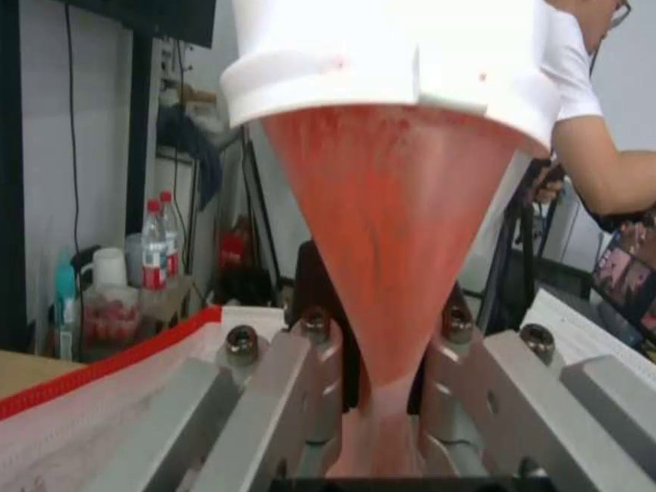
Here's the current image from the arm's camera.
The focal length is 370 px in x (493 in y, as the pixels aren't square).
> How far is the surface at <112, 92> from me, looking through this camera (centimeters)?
Approx. 100.1 centimeters
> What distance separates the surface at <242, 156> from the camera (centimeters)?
Approx. 239.9 centimeters
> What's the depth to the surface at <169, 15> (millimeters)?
Approx. 878 millimeters
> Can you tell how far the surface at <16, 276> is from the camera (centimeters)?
Approx. 68.7 centimeters
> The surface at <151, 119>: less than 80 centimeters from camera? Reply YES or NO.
NO
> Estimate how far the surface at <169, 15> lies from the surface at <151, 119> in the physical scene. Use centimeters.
Approx. 37.0 centimeters
